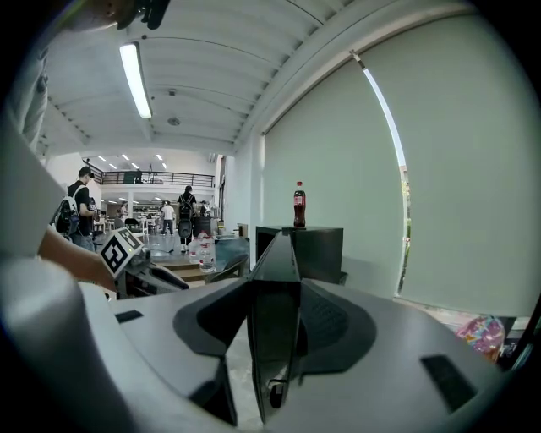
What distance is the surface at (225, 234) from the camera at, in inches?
It's 127.4 in away.
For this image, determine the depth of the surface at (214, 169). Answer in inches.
It's 258.8 in away.
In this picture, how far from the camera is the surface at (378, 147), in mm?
The camera is 633 mm from the surface at (378, 147).
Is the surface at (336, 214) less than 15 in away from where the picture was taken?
No.
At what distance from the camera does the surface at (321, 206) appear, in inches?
41.9 in.
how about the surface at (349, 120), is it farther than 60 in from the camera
No.
